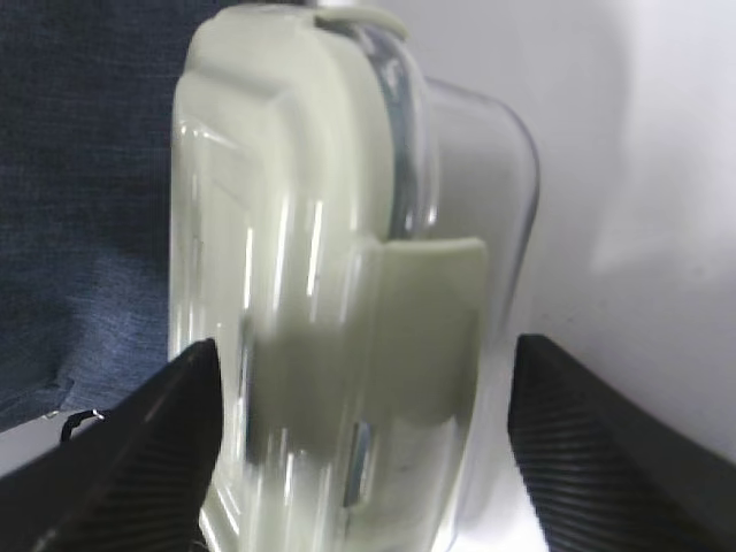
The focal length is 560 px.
Would point (40, 312) be farther from the viewpoint than the box at pixel (298, 229)?
Yes.
what depth is point (155, 259) at
Measure in mm.
218 mm.
